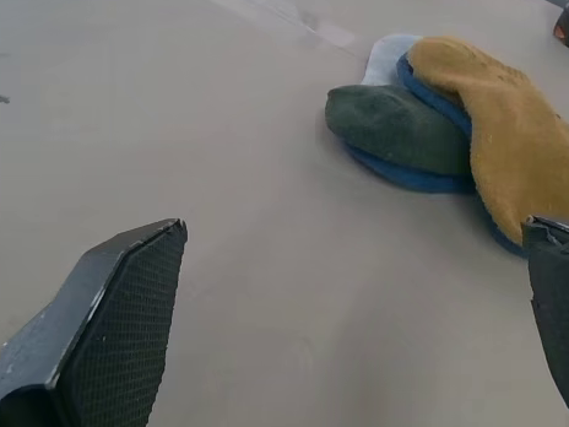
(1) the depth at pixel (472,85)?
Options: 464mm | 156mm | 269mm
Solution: 269mm
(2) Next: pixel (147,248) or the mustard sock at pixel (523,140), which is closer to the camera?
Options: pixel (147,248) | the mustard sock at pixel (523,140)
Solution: pixel (147,248)
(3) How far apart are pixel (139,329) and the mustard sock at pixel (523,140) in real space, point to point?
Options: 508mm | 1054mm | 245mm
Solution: 245mm
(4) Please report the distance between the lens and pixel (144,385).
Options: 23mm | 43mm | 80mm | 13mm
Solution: 80mm
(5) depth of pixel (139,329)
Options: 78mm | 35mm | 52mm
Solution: 78mm
